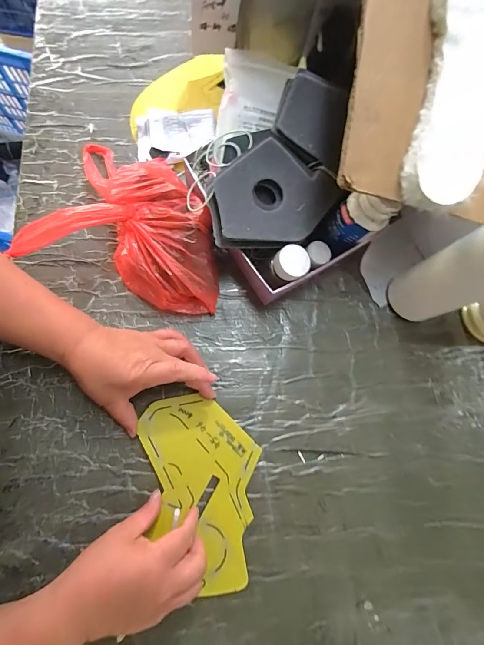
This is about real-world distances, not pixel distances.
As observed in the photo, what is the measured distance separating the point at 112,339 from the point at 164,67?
1.378 feet

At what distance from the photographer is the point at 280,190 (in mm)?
369

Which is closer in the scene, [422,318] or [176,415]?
[176,415]

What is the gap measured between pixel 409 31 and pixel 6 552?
0.622 metres

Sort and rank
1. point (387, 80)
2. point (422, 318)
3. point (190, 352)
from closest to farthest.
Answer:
point (387, 80) < point (190, 352) < point (422, 318)

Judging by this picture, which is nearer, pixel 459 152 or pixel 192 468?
pixel 459 152

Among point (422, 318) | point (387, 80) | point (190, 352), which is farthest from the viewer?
point (422, 318)

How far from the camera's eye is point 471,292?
345 millimetres

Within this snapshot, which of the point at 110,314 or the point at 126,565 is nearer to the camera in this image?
the point at 126,565

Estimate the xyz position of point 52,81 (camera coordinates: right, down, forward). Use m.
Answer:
(-0.276, -0.349, 0.446)

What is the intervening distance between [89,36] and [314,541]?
74.6 cm

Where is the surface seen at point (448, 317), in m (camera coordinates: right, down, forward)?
(0.258, -0.008, 0.444)

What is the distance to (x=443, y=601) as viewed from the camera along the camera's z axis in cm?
38.0

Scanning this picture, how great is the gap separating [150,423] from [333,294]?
27.4 cm

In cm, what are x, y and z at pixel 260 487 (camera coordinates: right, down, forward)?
(1.8, 18.3, 38.4)

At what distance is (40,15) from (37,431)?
59.8 cm

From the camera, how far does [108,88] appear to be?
46.3cm

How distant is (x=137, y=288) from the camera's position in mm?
405

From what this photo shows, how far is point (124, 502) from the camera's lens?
36.4 centimetres

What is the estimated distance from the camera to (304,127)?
370 millimetres

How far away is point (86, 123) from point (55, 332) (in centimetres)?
31.6

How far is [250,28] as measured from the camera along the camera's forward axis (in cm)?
34.6

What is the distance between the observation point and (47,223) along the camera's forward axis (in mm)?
332
